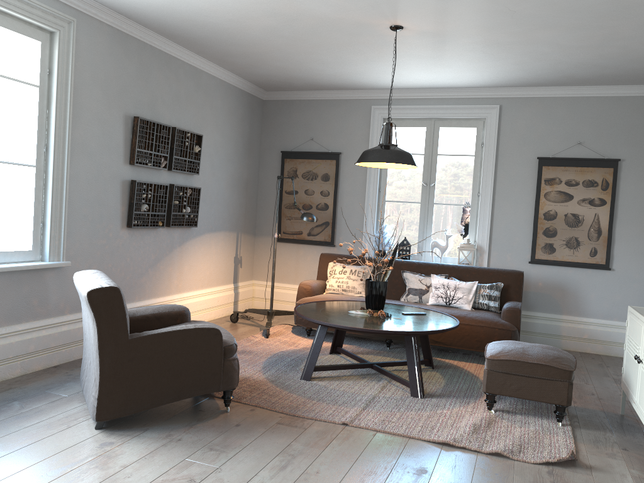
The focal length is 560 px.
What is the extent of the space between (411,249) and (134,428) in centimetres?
409

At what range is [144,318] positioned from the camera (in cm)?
370

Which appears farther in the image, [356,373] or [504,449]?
[356,373]

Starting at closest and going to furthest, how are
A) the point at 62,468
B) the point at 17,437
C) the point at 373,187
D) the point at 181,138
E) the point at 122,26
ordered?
the point at 62,468 < the point at 17,437 < the point at 122,26 < the point at 181,138 < the point at 373,187

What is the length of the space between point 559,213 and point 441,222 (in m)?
1.24

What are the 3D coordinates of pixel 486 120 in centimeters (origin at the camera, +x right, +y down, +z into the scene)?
(180, -129, 612)

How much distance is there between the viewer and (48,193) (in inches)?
159

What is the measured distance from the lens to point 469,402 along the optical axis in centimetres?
389

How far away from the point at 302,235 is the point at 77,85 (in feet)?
10.9

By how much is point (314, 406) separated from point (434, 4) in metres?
2.83

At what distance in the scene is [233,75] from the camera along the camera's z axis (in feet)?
20.3

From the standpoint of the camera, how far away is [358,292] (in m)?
5.77

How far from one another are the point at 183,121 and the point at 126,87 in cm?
85

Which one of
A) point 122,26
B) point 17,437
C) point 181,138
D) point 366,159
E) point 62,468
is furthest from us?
point 181,138

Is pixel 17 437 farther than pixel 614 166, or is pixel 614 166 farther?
pixel 614 166

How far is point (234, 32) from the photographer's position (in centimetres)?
472

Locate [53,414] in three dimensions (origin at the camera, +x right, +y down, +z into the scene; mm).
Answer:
(-1547, 1016, 3216)

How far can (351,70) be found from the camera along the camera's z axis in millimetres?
5686

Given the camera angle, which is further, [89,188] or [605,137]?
[605,137]

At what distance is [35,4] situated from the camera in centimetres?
375

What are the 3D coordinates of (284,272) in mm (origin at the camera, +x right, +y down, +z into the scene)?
(-470, 436, 7002)

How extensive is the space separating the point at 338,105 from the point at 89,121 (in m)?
3.19

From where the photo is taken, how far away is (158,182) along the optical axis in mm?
5202
